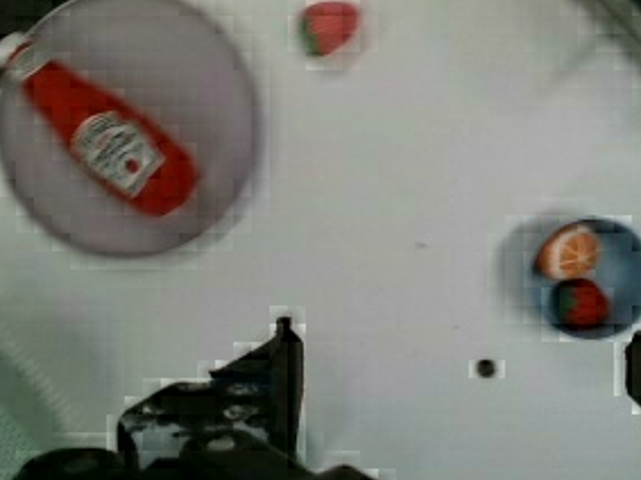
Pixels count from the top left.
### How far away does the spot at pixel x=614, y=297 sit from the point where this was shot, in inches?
Approx. 25.3 inches.

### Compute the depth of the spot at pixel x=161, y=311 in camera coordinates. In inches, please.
Approx. 25.8 inches.

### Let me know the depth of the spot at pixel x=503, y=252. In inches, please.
Approx. 26.2 inches.

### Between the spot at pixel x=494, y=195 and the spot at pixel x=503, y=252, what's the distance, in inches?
Approx. 2.2 inches.

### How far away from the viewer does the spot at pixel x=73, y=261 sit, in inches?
Approx. 25.4 inches.

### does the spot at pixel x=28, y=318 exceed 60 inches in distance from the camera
No.

